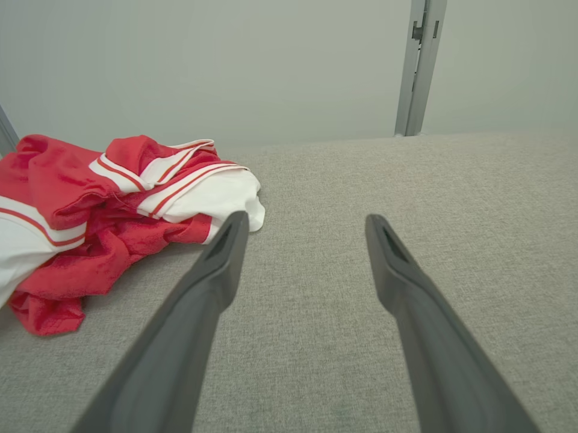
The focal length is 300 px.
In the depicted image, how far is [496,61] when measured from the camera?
63.7 centimetres

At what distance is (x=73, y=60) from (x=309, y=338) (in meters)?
0.751

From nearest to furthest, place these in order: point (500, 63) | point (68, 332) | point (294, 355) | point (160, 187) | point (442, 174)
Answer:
point (294, 355) → point (68, 332) → point (160, 187) → point (442, 174) → point (500, 63)

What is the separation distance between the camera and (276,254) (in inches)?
9.80

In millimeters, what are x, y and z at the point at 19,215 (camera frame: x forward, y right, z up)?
(219, -205, 1)

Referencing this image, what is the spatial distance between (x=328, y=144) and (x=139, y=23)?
1.578ft

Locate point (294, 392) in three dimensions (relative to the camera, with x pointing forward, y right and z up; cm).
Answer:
(17.1, 0.3, -10.3)

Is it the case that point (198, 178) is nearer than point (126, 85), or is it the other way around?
point (198, 178)

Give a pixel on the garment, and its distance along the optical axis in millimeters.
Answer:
[88, 223], 216 millimeters

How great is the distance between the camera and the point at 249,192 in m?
0.275

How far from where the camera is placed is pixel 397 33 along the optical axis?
601mm

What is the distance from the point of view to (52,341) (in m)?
0.205

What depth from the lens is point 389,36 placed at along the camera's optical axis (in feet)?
1.983

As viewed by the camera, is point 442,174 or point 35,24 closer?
point 442,174

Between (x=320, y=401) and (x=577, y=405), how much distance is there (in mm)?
145

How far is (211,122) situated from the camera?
2.291 ft

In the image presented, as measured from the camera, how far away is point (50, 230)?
194 millimetres

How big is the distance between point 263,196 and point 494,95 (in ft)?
2.310
